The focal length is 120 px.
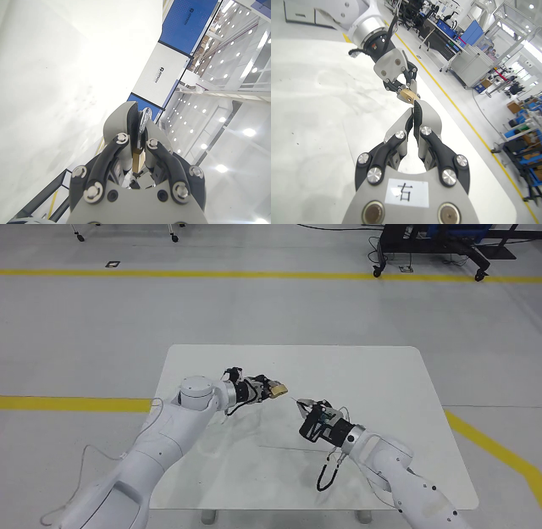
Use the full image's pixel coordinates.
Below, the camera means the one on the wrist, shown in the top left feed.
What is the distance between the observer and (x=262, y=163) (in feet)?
17.446

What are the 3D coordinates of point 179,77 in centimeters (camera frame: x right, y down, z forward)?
(106.7, -82.5, 283.9)

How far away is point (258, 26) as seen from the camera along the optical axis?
6.391 meters

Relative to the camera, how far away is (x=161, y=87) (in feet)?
9.733

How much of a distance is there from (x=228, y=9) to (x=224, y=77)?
18.897 feet

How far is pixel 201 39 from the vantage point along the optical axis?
259.1 centimetres

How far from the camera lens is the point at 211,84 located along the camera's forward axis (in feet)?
31.289

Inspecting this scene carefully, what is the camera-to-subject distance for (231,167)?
6639 millimetres

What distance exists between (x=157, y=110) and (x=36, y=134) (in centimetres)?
303.9

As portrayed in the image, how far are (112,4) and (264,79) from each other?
921.1 cm

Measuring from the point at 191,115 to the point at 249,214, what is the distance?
760.9 cm

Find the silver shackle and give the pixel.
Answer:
[144,121]

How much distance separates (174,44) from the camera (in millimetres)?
2698

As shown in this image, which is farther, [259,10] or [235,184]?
[235,184]

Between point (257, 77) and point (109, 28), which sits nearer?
point (109, 28)

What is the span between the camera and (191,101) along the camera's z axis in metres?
11.500

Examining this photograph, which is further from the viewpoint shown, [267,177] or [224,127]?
[224,127]

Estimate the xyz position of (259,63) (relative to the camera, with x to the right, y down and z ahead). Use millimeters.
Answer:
(7458, -2939, 6351)
